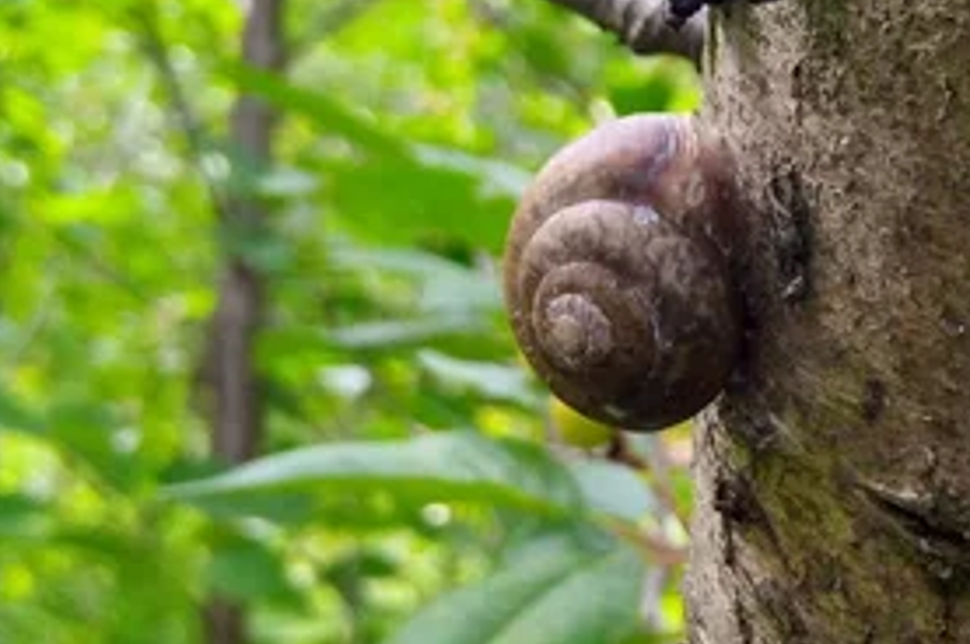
How far away does the snail shell sit from the point where this was shot? Tell me briefly.

Around 0.176 m.

What's the camera depth reading for the green leaf at column 400, row 467? Answer in a sentence.

The depth is 0.262 m.

Tell me how far into the scene the point at column 768, row 575 sits, measured from the camera. Answer in a sentence.

The depth is 0.180 m.

What's the depth of the point at column 793, row 148 in this frame? Answer in a sentence.

It's 0.171 m away.

What's the range from the camera to the point at column 863, row 400? Tell me briefly.

About 0.171 m.

Say the depth of the point at column 905, row 477. Tell me briefly.

Maybe 0.170 m.

The green leaf at column 400, row 467 is how far from the snail shell at column 632, row 274? Tell me briefly.

Close to 0.093 m.

